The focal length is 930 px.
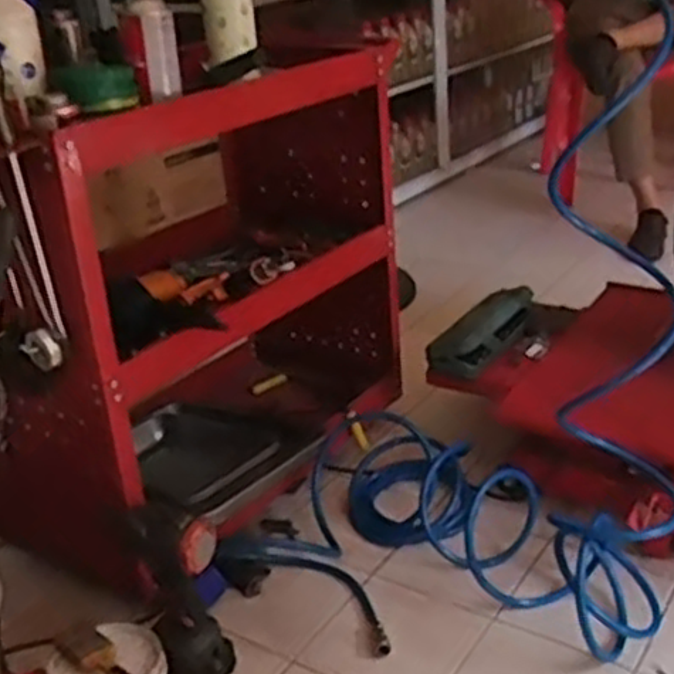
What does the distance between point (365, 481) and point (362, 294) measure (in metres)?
0.336

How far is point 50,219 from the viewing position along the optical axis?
1059mm

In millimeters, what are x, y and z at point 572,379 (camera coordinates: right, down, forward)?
(397, 71, 1543)

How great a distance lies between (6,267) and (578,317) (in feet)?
3.339

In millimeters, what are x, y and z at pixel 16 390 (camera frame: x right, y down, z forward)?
(-410, 69, 1215)

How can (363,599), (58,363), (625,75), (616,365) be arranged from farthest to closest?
(625,75), (616,365), (363,599), (58,363)

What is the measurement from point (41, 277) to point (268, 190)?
65.9 cm

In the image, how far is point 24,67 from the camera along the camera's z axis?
42.70 inches

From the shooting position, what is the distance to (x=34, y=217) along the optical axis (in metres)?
1.055

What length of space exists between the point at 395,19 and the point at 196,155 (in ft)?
3.246

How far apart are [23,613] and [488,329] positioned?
813mm

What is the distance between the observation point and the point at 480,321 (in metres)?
1.577

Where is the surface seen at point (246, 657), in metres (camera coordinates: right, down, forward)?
(-0.117, 0.416, 1.218)

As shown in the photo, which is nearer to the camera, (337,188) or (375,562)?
(375,562)

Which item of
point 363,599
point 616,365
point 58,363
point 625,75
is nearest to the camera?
point 58,363

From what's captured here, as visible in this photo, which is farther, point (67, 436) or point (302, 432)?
point (302, 432)

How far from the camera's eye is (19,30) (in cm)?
107.9

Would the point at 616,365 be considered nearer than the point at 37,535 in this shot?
No

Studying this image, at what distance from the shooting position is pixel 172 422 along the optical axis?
1585 mm

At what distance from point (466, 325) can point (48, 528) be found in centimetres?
73.6

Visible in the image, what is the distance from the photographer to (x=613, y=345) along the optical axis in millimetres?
1680

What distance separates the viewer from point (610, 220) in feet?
8.955

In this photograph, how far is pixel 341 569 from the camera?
1345mm
